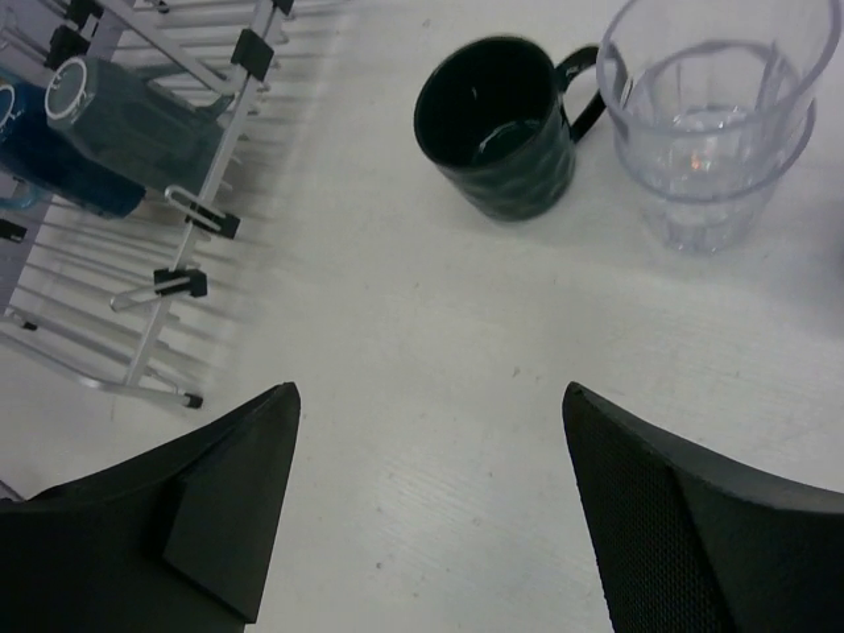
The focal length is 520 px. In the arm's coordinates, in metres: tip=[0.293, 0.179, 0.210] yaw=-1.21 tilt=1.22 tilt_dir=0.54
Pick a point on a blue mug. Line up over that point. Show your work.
Blue mug: pixel (36, 154)
Where the gripper would land: (566, 439)
Offset right in the picture ≈ -0.371 m
Offset up in the picture ≈ 0.221 m
Picture right, in the arm's axes = (cos(yaw), sin(yaw)) = (cos(-1.21), sin(-1.21)) = (0.353, -0.936)
Picture up, in the arm's axes = (-sin(yaw), cos(yaw)) = (0.936, 0.353)
Move = offset right × picture right + offset up × picture up = -0.371 × (0.353, -0.936) + 0.221 × (0.936, 0.353) = (0.076, 0.425) m
New position = tip + move = (0.293, 0.179) + (0.076, 0.425) = (0.369, 0.604) m
Distance to move = √(0.076² + 0.425²) = 0.432 m
Lined up already (within 0.02 m)? 0.432 ≥ 0.02, so no
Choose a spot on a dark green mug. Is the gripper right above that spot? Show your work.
Dark green mug: pixel (491, 121)
Where the gripper would land: (566, 439)
Offset right in the picture ≈ -0.030 m
Offset up in the picture ≈ 0.220 m
Picture right, in the arm's axes = (cos(yaw), sin(yaw)) = (cos(-1.21), sin(-1.21)) = (0.353, -0.936)
Picture up, in the arm's axes = (-sin(yaw), cos(yaw)) = (0.936, 0.353)
Move = offset right × picture right + offset up × picture up = -0.030 × (0.353, -0.936) + 0.220 × (0.936, 0.353) = (0.195, 0.106) m
New position = tip + move = (0.293, 0.179) + (0.195, 0.106) = (0.488, 0.285) m
Distance to move = √(0.195² + 0.106²) = 0.222 m
Lined up (within 0.02 m)? 0.222 ≥ 0.02, so no
